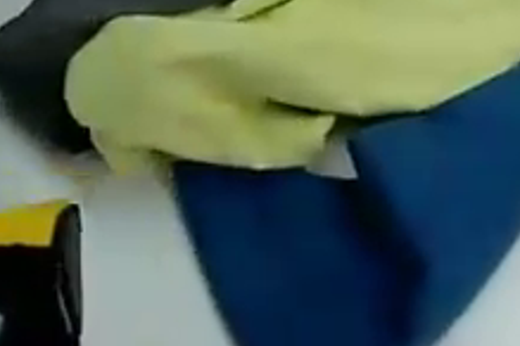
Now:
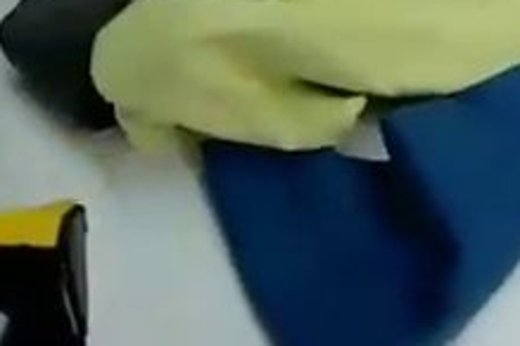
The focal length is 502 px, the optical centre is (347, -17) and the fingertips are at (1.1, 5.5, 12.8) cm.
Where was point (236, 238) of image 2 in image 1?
[209, 258]
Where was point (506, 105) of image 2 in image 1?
[479, 119]
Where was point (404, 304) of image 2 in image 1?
[374, 322]
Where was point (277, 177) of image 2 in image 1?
[248, 197]
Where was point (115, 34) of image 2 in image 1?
[87, 59]
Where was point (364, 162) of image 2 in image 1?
[335, 181]
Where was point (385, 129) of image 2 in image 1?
[353, 148]
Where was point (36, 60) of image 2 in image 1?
[17, 85]
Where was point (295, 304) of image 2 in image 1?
[266, 323]
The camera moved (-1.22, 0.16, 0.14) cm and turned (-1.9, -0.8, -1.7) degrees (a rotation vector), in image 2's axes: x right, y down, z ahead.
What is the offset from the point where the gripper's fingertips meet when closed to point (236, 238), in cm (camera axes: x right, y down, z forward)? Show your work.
Match in image 1: (209, 258)
Lens distortion: too large to triangulate
Depth by eye ≈ 18.1 cm
Right of the camera ≈ -4.5 cm
Down from the camera ≈ 10.4 cm
Offset = (right, down, depth) - fingertips = (-4.5, 10.4, 18.1) - (1.1, 5.5, 12.8) = (-5.6, 4.9, 5.3) cm
If I closed now, would that point be between the fingertips? no
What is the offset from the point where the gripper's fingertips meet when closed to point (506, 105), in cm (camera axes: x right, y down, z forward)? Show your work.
Match in image 1: (479, 119)
Lens distortion: too large to triangulate
Depth by eye ≈ 23.0 cm
Right of the camera ≈ 7.7 cm
Down from the camera ≈ 5.9 cm
Offset = (right, down, depth) - fingertips = (7.7, 5.9, 23.0) - (1.1, 5.5, 12.8) = (6.6, 0.4, 10.2) cm
If I closed now, would that point be between the fingertips? no
